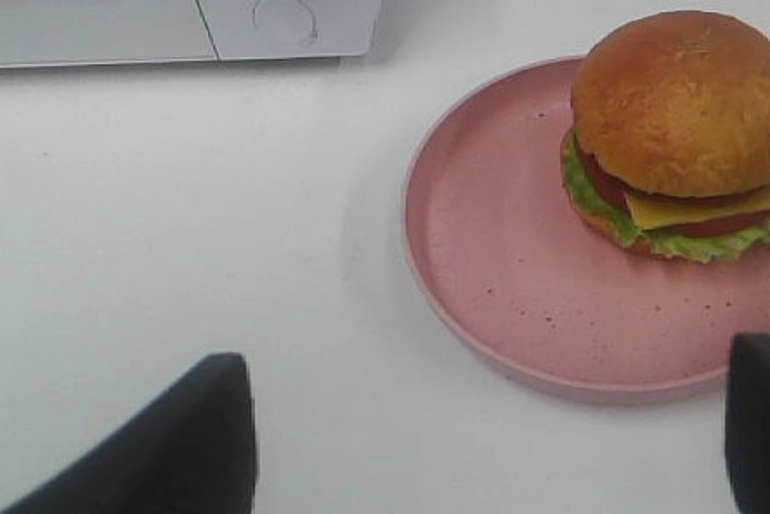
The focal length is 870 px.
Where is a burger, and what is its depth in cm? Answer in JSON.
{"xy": [682, 139], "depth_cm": 37.4}
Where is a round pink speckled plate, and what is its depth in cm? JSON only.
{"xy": [593, 322], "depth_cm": 41.2}
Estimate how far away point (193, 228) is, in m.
0.464
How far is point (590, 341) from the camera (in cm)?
40.5
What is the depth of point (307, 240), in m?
0.456
